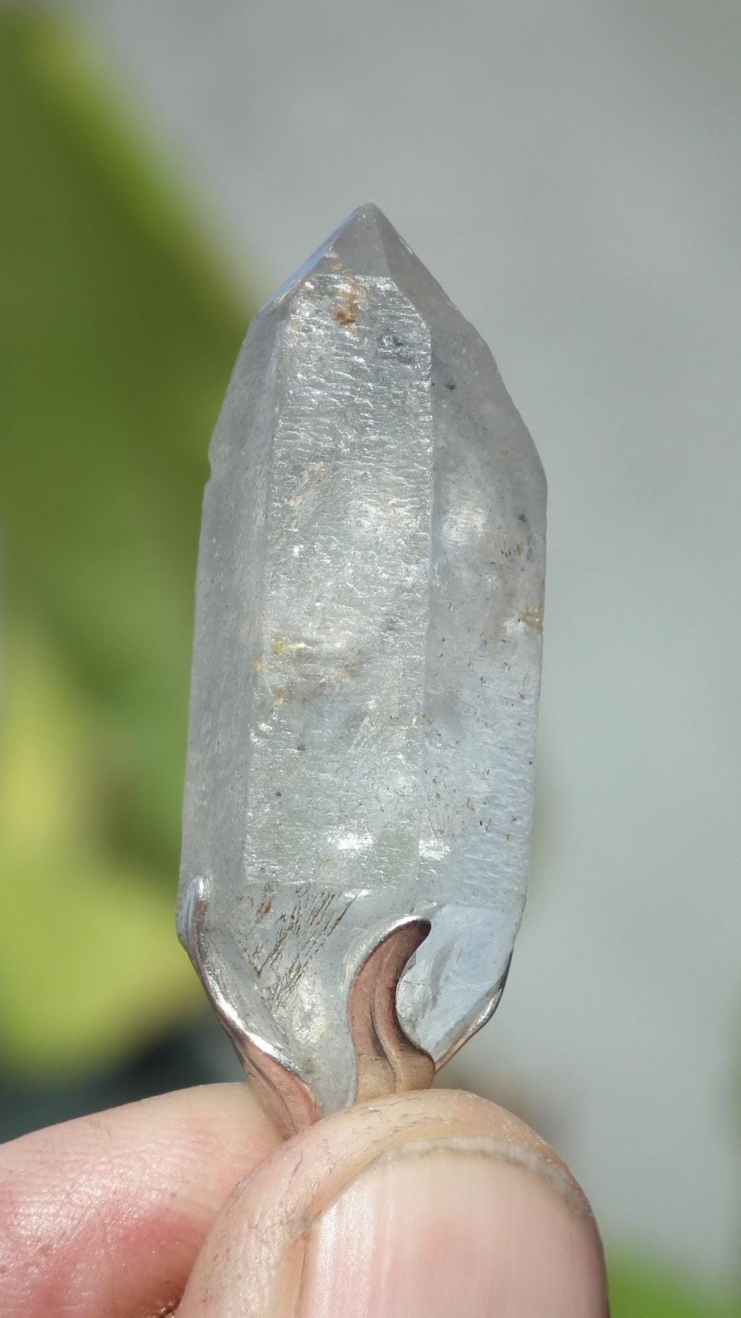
The breadth of the quartz crystal pendant @ x=363, y=680 is about 1.7 centimeters.
The distance between the camera and the quartz crystal pendant @ x=363, y=680 comes out to 9.2 centimeters.
